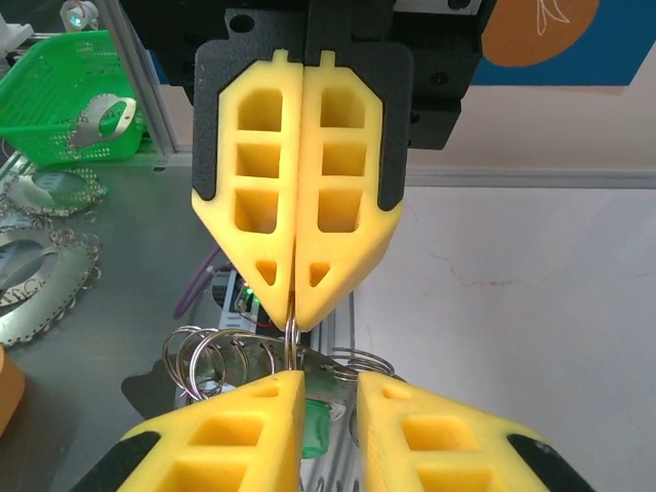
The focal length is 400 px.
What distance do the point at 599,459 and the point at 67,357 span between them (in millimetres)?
608

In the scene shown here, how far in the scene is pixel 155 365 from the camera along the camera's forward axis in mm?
481

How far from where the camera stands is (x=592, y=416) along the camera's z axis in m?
0.436

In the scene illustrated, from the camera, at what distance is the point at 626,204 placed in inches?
25.57

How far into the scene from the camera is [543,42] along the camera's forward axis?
0.593 meters

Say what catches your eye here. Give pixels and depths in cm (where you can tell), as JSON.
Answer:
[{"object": "keyring", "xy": [292, 338]}, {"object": "green basket", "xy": [72, 98], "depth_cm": 87.9}, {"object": "green tag", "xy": [315, 432]}]

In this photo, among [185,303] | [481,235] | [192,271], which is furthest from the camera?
[481,235]

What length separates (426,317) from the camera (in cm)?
52.0

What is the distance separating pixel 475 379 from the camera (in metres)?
0.465

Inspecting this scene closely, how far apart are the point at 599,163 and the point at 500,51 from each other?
0.336m

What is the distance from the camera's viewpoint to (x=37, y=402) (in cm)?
45.4

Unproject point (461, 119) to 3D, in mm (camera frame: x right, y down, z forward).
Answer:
(237, -221, 701)

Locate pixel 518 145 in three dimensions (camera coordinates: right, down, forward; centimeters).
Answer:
(35.6, -18.7, 74.1)

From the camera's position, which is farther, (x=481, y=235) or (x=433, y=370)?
(x=481, y=235)

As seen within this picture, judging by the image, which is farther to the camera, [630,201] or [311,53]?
[630,201]

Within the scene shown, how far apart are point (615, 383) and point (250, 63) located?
546mm

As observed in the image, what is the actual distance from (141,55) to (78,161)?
235 mm

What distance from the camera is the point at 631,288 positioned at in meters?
0.544
